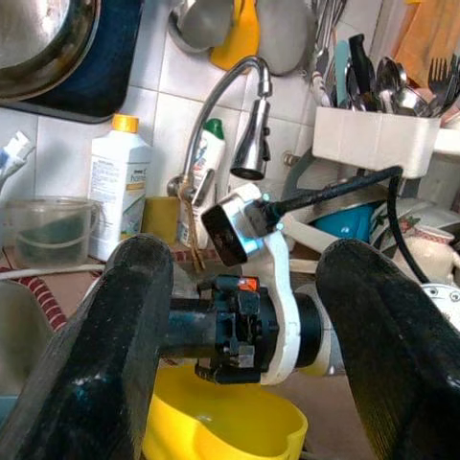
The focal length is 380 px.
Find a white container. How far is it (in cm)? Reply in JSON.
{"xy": [120, 153], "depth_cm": 56.7}
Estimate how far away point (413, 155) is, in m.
0.63
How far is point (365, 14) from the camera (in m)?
0.93
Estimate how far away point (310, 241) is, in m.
0.76
